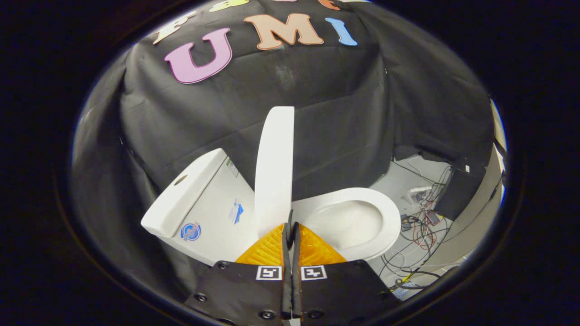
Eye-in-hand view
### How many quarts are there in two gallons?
There are eight quarts in two gallons.

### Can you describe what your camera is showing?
My gripper is in front of a white toilet with its lid raised, with a black cloth hung behind it, colourful letters at the top and a tangle of cables off to the right.

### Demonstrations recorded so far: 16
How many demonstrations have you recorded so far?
I have recorded 16 demonstrations so far.

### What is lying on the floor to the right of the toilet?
A tangle of cables is lying to the right of the toilet.

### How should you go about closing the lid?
Push it down gently, without slamming it.

### Report the depth value at the tank seen at (199, 199). (in centimeters)
26.6

